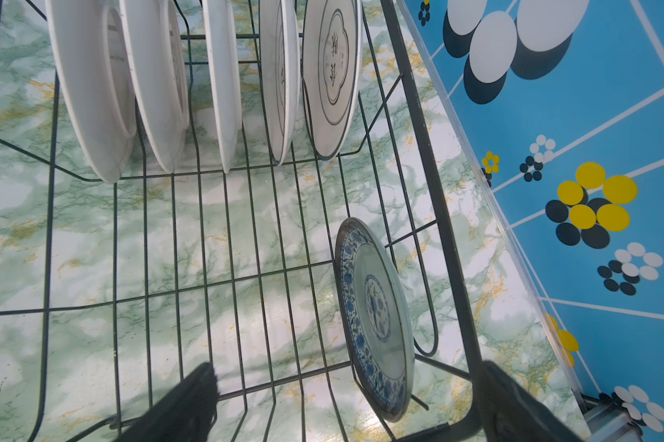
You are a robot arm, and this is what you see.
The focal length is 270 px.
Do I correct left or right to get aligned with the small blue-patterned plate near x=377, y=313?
Right

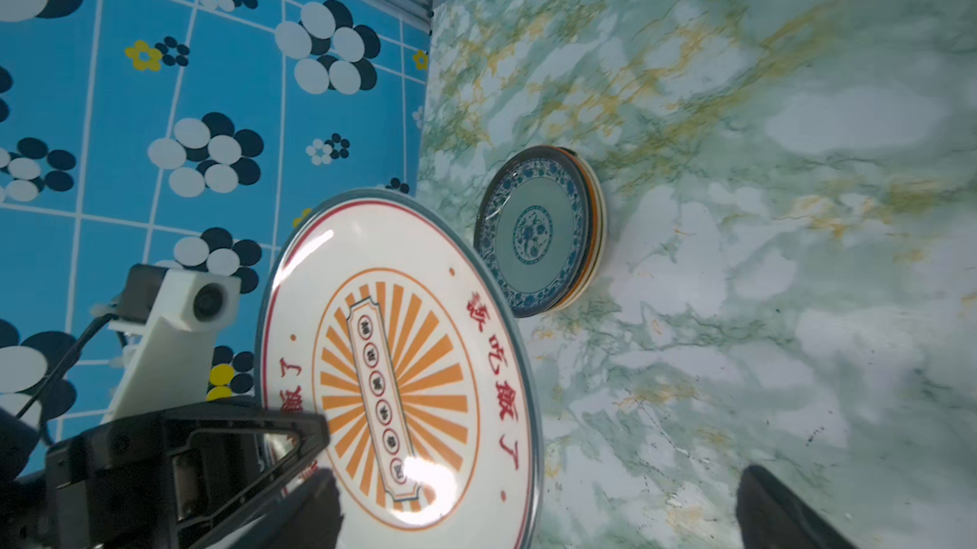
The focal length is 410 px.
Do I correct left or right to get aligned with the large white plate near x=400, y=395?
Left

